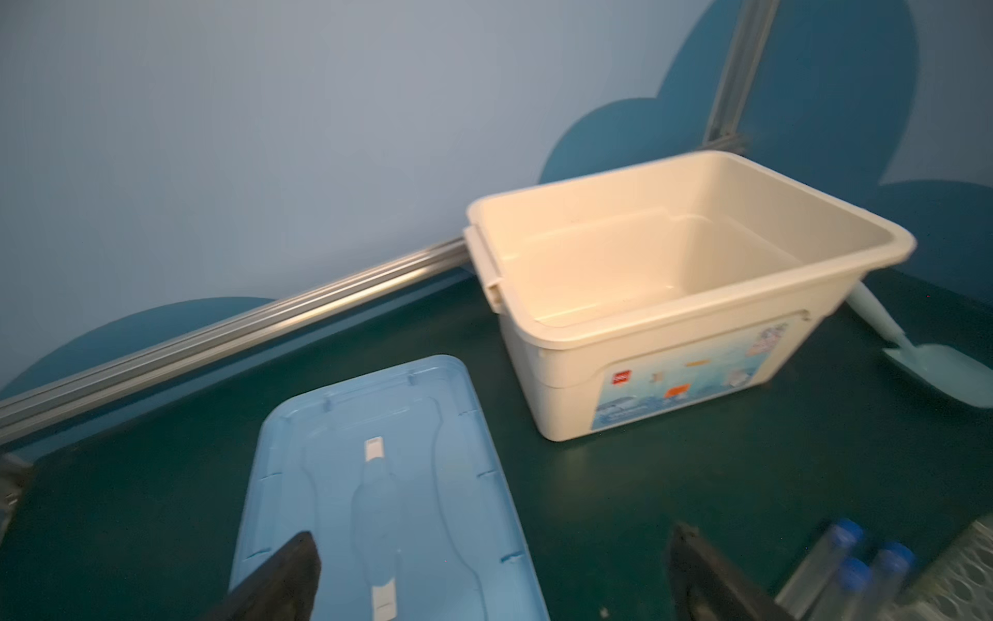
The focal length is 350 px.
[request] Does the left side of the frame lie nearer to the ribbed blue cap @ (853, 574) than the right side does?
[reply] no
[request] If the image were cropped to keep only x >= width / 2, would the test tube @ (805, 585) be cut out?
[reply] no
[request] Rotate the picture 90 degrees anticlockwise: which edge, top or bottom, is the test tube now closer to?
[reply] top
[request] If the photo were mistakenly rotated 180 degrees and then flipped top-to-bottom, which side of centre would the ribbed blue cap @ (853, 574) be on, left or right?
[reply] left
